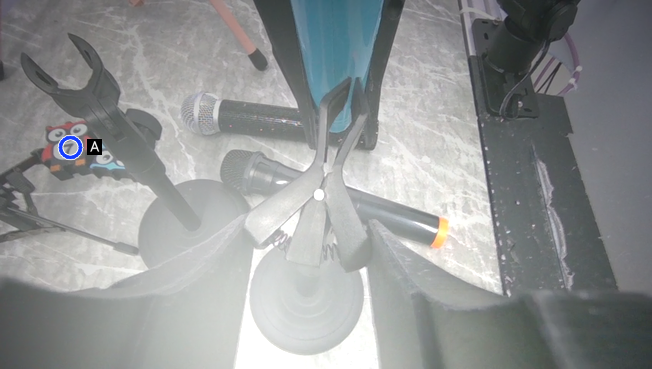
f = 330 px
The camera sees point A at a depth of 371 mm.
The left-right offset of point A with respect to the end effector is 284 mm to the left.
